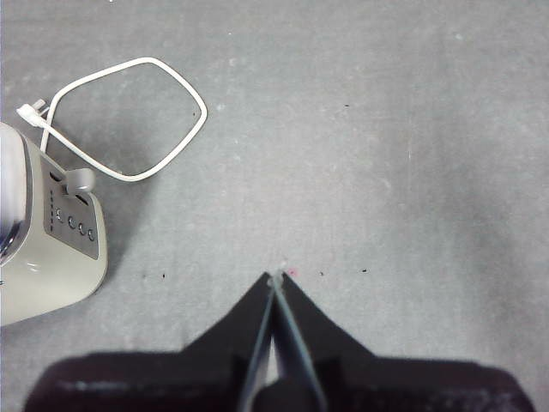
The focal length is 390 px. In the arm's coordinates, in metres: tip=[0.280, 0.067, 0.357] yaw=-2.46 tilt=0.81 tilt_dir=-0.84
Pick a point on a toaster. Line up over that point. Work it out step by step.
Toaster: pixel (52, 225)
Where the gripper would land: (293, 355)
Offset right in the image ≈ -0.224 m
Offset up in the image ≈ 0.103 m
Image right, in the arm's axes = (cos(yaw), sin(yaw)) = (cos(-2.46), sin(-2.46)) = (-0.777, -0.630)
Image up, in the arm's axes = (-sin(yaw), cos(yaw)) = (0.630, -0.777)
Move = offset right × image right + offset up × image up = -0.224 × (-0.777, -0.630) + 0.103 × (0.630, -0.777) = (0.239, 0.061) m
New position = tip + move = (0.280, 0.067) + (0.239, 0.061) = (0.519, 0.128) m
Length of the move = √(0.239² + 0.061²) = 0.247 m
Lined up to begin with (within 0.02 m)? 0.247 ≥ 0.02, so no
